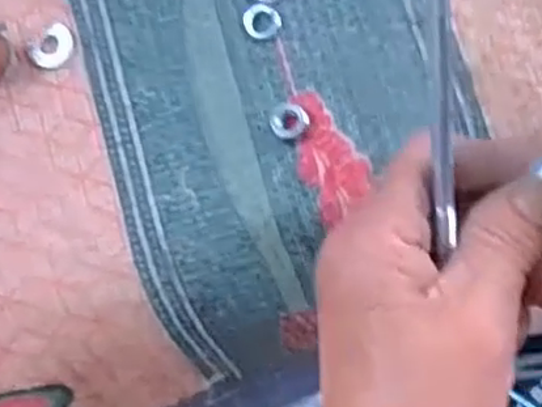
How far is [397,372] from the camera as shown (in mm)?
218

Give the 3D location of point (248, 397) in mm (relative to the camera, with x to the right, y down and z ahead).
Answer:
(-10, 87, 360)

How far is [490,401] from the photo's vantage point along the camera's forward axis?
8.72 inches

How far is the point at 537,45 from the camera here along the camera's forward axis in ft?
0.946

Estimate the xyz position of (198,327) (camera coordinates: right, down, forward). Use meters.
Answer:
(-0.028, 0.049, 0.315)

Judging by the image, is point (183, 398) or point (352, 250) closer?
point (352, 250)

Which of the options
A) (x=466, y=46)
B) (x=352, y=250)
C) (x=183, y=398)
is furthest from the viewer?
(x=183, y=398)

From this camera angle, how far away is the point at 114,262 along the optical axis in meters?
0.308

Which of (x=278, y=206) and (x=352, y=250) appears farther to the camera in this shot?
(x=278, y=206)

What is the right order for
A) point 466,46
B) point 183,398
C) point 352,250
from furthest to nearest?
point 183,398
point 466,46
point 352,250

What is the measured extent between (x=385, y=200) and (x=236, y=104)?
0.100 metres

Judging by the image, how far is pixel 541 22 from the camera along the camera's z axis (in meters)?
0.291

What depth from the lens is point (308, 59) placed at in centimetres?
30.7

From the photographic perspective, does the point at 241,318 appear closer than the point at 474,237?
No

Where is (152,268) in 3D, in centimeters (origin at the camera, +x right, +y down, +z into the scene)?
(-4.5, 2.5, 30.5)

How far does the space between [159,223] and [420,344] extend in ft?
0.411

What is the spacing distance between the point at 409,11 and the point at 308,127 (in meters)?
0.059

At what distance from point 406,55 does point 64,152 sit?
14.0 cm

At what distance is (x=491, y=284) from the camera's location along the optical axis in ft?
0.746

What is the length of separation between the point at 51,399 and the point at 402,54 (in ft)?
0.647

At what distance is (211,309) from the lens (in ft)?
1.022

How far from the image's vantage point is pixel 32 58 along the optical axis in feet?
1.058
